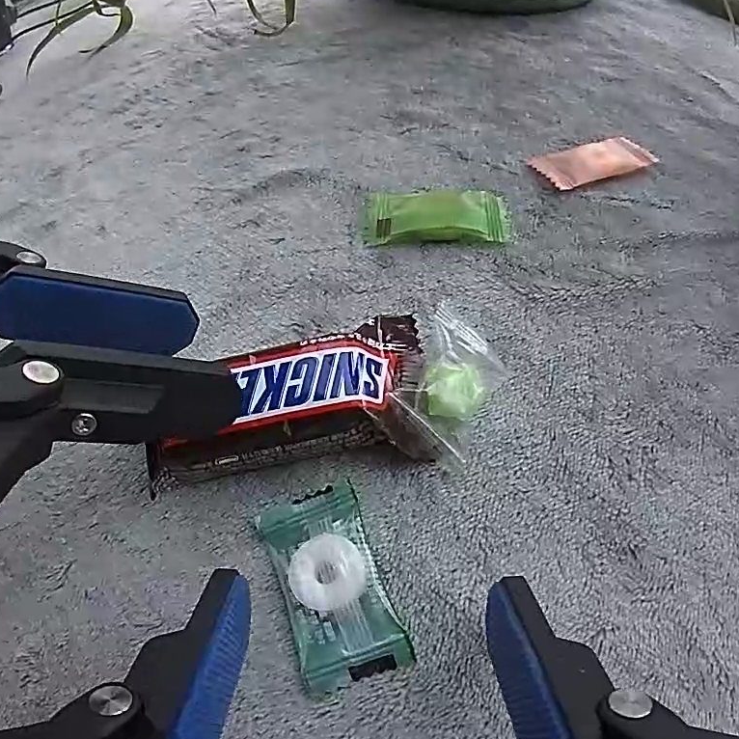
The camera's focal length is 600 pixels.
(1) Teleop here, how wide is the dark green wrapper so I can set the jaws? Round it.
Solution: 2 centimetres
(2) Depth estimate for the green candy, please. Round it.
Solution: 15 centimetres
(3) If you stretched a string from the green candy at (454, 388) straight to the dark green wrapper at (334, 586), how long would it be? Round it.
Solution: 6 centimetres
